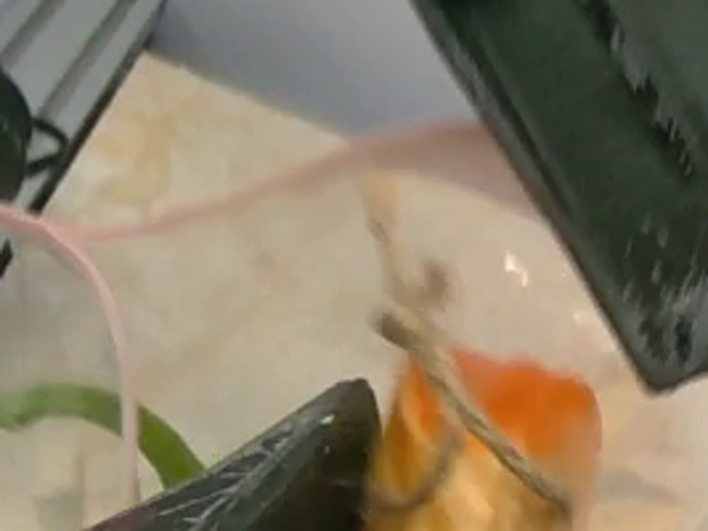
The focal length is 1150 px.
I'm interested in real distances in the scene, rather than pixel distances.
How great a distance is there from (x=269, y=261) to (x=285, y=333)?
4.5 centimetres

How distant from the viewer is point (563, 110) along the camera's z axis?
178 mm

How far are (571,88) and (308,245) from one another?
439 mm

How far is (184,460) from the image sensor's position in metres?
0.492

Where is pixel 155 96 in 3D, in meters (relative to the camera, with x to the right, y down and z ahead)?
(-0.099, -0.089, 0.651)

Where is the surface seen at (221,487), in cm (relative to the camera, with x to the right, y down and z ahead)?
(-1.1, 2.0, 11.2)

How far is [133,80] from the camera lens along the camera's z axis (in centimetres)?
65.4

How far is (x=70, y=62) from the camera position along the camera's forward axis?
2.106 feet

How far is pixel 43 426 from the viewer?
1.613 feet

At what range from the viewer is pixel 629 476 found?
576mm

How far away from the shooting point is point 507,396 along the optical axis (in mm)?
134

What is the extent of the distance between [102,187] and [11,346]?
0.353ft

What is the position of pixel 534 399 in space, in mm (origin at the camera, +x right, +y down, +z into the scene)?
(21, 16, 135)

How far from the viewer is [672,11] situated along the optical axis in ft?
0.558

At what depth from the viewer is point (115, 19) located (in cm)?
68.3
